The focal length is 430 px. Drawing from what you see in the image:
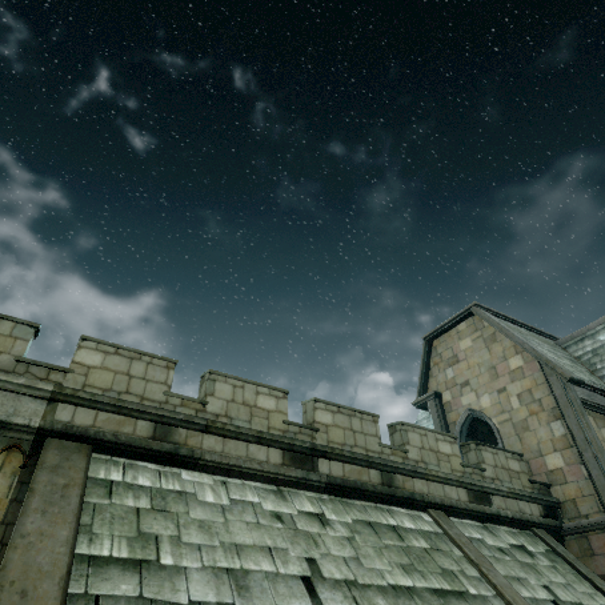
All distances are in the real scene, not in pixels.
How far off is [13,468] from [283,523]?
511cm

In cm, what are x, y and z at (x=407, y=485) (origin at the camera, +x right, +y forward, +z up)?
(268, 1186, -476)

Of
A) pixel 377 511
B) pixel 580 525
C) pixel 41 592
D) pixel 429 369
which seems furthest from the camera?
pixel 429 369

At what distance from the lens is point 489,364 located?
18.4 m

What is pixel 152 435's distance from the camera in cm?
889

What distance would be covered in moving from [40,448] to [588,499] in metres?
15.2

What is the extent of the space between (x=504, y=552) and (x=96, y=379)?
10.9 meters

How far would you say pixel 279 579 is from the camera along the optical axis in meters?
7.47

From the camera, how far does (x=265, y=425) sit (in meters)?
10.5

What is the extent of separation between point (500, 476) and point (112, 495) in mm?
11565

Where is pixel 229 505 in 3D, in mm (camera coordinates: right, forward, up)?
(-1465, 8650, -3952)

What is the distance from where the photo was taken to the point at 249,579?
718 cm

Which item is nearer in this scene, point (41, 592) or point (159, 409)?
point (41, 592)

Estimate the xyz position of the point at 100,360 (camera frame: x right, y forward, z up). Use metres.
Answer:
(-4.39, 9.07, -1.24)

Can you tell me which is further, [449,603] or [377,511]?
[377,511]

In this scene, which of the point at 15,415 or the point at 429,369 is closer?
the point at 15,415

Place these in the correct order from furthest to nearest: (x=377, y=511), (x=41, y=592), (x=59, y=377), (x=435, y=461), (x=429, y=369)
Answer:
(x=429, y=369), (x=435, y=461), (x=377, y=511), (x=59, y=377), (x=41, y=592)

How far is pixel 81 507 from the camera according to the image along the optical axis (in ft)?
22.4

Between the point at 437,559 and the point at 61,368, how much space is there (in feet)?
29.8

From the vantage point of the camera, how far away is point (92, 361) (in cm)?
896

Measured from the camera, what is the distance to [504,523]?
1331 cm

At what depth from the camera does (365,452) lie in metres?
11.7

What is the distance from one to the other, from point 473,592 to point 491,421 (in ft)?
29.4
